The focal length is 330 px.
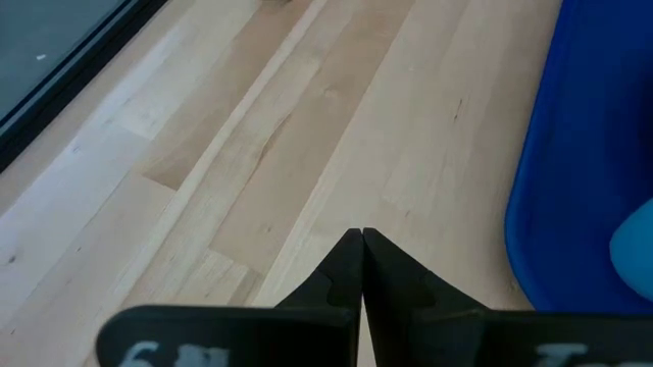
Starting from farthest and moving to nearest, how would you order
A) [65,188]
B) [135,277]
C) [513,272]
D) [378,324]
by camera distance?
[65,188] → [135,277] → [513,272] → [378,324]

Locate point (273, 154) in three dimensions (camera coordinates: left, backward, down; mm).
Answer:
(42, -254, -25)

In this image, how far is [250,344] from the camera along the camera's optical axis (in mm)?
36

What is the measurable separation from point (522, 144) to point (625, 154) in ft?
0.23

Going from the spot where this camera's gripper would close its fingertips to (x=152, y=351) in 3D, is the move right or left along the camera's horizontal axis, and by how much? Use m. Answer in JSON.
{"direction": "left", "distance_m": 0.030}

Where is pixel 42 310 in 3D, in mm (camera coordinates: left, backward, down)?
(183, -208, 79)

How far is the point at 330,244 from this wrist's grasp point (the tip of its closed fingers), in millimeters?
113

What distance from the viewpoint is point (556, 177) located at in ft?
0.76

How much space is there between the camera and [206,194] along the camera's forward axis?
0.24 m

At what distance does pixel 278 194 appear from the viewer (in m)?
0.24

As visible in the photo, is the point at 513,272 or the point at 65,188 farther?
the point at 65,188

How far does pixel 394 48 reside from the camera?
29.5 cm

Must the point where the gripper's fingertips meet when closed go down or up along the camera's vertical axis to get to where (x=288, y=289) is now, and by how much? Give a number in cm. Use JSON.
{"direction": "down", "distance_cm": 4.6}

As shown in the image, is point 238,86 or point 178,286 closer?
point 178,286

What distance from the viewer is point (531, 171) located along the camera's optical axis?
214 mm

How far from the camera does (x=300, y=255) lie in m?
0.22

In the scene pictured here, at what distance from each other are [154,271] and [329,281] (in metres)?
0.19

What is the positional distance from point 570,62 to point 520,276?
0.20 metres

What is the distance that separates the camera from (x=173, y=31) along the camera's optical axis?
0.32m

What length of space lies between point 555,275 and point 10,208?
0.38 m

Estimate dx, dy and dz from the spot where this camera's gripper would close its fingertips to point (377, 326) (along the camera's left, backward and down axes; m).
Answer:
(-0.002, 0.026, 0.016)

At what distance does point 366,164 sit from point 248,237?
9.9 cm

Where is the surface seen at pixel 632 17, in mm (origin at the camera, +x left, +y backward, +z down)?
(-266, -289, -149)

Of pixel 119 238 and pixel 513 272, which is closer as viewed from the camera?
pixel 513 272

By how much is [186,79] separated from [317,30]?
0.422 feet

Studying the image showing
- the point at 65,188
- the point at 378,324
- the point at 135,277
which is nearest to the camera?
the point at 378,324

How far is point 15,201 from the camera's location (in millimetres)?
243
